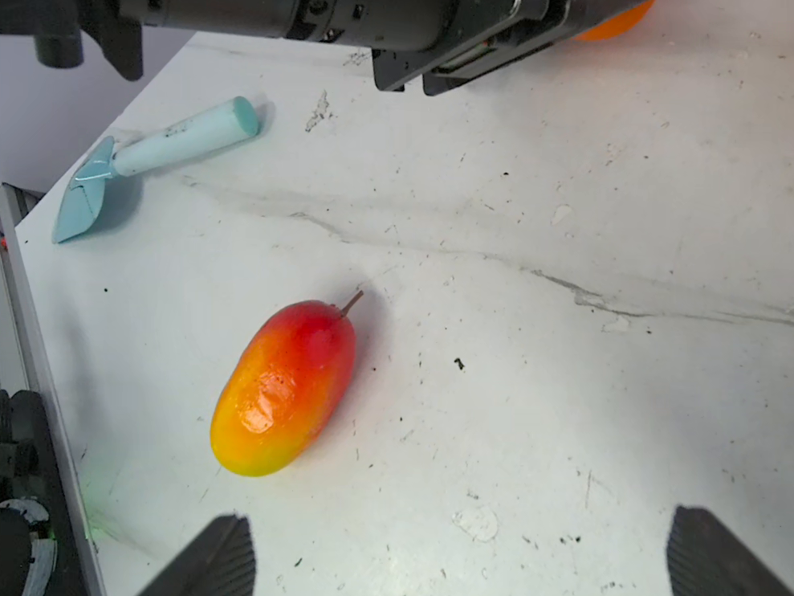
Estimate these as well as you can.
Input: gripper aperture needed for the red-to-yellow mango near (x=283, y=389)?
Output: 46 mm
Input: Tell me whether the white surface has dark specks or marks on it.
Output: Yes, the white surface has dark specks and marks on it.
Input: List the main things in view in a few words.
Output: Mango, light blue hand tool, black robot parts, white surface
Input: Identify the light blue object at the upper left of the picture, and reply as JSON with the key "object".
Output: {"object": "small shovel-like hand tool"}
